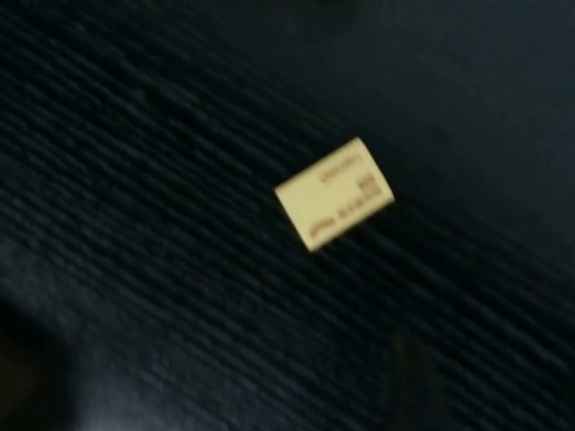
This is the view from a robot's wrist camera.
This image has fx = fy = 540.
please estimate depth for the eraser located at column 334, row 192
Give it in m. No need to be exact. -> roughly 0.18 m
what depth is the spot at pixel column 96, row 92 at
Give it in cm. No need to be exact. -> roughly 18 cm
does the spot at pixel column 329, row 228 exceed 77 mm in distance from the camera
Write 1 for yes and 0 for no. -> 1
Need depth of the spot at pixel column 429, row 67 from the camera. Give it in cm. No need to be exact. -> roughly 19 cm
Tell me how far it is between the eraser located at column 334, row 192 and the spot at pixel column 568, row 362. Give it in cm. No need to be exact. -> roughly 10 cm
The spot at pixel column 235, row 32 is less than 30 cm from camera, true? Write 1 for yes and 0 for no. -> 1
